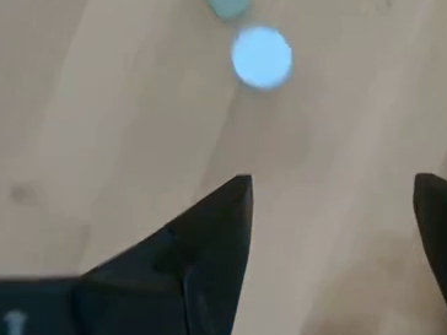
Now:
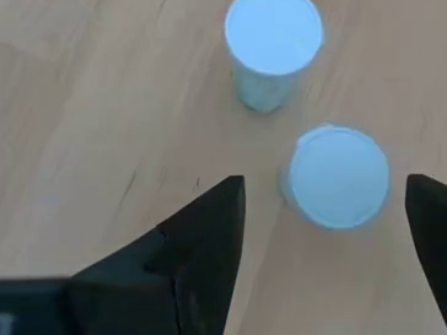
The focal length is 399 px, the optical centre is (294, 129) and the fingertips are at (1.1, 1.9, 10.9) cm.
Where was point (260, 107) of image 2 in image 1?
[222, 15]
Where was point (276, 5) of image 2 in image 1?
out of view
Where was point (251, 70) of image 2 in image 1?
out of view
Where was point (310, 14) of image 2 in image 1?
out of view
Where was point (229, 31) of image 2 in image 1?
out of view
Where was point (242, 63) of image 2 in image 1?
out of view
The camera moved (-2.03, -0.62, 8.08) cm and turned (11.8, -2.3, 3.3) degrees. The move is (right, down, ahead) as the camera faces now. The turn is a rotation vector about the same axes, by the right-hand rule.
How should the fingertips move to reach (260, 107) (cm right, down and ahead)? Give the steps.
Same point in image 1: (222, 15)
Lens distortion: small
Without the rotation = (222, 15) rotated by (-11.8, 2.3, -3.3) degrees = (237, 104)
Parallax in x = 237 - 260 = -23 px
Pixels from centre = 237 - 294 = -57 px
Depth = (focal length * move right - pixels from centre * move ahead) / parallax = (399 * (-2.03) - (-57) * 8.08) / (-23) = (-809.97 - (-460.56)) / (-23) = -349.41 / (-23) = 15.2 cm
Right of the camera = (x - centre x) * depth / focal length = (260 - 294) * 15.2 / 399 = -1.3 cm
Down from the camera = (y - centre y) * depth / focal length = (107 - 129) * 15.2 / 399 = -0.8 cm
Offset = (right, down, depth) - fingertips = (-1.3, -0.8, 15.2) - (1.1, 1.9, 10.9) = (-2.4, -2.7, 4.3) cm
Between the fingers? no
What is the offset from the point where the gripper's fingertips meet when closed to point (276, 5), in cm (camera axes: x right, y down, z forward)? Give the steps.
Same point in image 1: out of view, so can't triangulate
Depth ≈ 10.7 cm
Right of the camera = (x - centre x) * depth / focal length = (276 - 294) * 10.7 / 399 = -0.5 cm
Down from the camera = (y - centre y) * depth / focal length = (5 - 129) * 10.7 / 399 = -3.3 cm
Offset = (right, down, depth) - fingertips = (-0.5, -3.3, 10.7) - (1.1, 1.9, 10.9) = (-1.6, -5.2, -0.2) cm
Between the fingers? no
